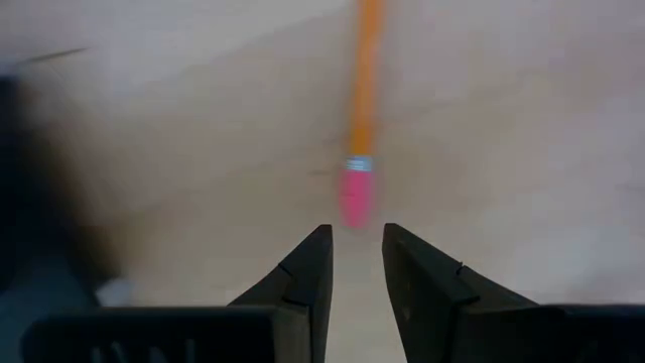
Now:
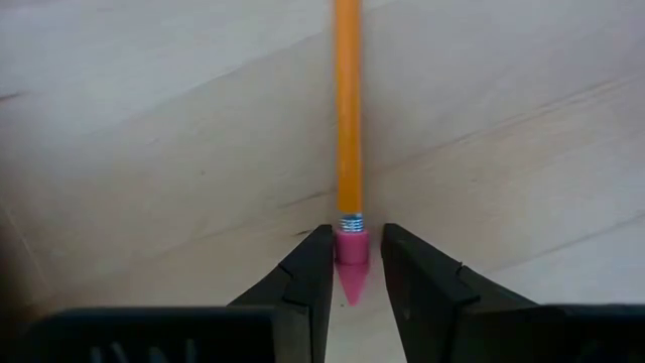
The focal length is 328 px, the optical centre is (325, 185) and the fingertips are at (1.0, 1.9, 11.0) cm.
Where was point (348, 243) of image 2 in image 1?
[358, 178]
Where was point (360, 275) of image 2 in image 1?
[365, 204]
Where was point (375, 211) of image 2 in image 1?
[382, 154]
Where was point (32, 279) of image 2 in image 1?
[95, 205]
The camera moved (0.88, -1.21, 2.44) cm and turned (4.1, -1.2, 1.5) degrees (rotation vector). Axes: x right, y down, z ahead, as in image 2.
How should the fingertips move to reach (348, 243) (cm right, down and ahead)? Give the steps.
Match in image 1: (358, 178)
Lens distortion: small
Without the rotation = (358, 178) rotated by (-4.1, 1.2, -1.5) degrees = (365, 201)
Shift in y = 201 - 243 = -42 px
Pixels from centre = 201 - 185 = 16 px
Depth = (focal length * move down - pixels from centre * move ahead) / shift = (328 * (-1.21) - 16 * 2.44) / (-42) = (-396.88 - 39.04) / (-42) = -435.92 / (-42) = 10.4 cm
Right of the camera = (x - centre x) * depth / focal length = (348 - 325) * 10.4 / 328 = 0.7 cm
Down from the camera = (y - centre y) * depth / focal length = (243 - 185) * 10.4 / 328 = 1.8 cm
From the fingertips = (right, down, depth) - fingertips = (0.7, 1.8, 10.4) - (1.0, 1.9, 11.0) = (-0.3, -0.1, -0.6) cm
If I closed now, would that point be between the fingertips? yes
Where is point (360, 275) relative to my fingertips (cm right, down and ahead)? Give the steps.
Match in image 1: (365, 204)
Lens distortion: small
Without the rotation = (365, 204) rotated by (-4.1, 1.2, -1.5) degrees = (373, 227)
Shift in y = 227 - 275 = -48 px
Pixels from centre = 227 - 185 = 42 px
Depth = (focal length * move down - pixels from centre * move ahead) / shift = (328 * (-1.21) - 42 * 2.44) / (-48) = (-396.88 - 102.48) / (-48) = -499.36 / (-48) = 10.4 cm
Right of the camera = (x - centre x) * depth / focal length = (360 - 325) * 10.4 / 328 = 1.1 cm
Down from the camera = (y - centre y) * depth / focal length = (275 - 185) * 10.4 / 328 = 2.9 cm
From the fingertips = (right, down, depth) - fingertips = (1.1, 2.9, 10.4) - (1.0, 1.9, 11.0) = (0.1, 1.0, -0.6) cm
If I closed now, would that point be between the fingertips? yes
